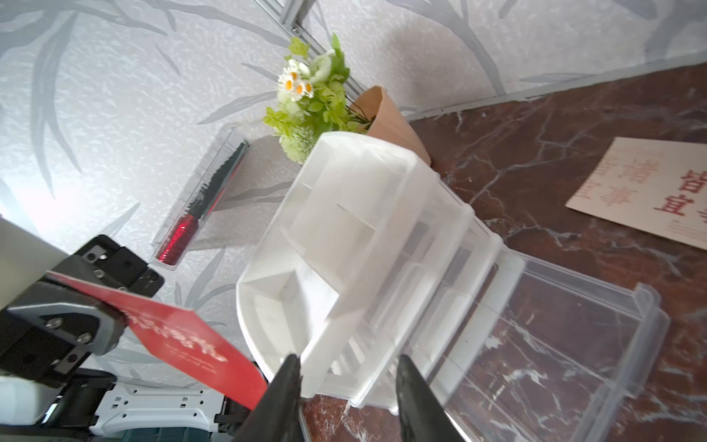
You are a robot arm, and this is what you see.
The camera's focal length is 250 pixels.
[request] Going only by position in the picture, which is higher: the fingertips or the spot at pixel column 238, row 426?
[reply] The fingertips.
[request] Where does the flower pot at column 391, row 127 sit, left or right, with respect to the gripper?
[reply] Right.
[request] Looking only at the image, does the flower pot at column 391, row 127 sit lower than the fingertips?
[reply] No.
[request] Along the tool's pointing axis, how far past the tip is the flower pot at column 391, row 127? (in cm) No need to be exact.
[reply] 42 cm.
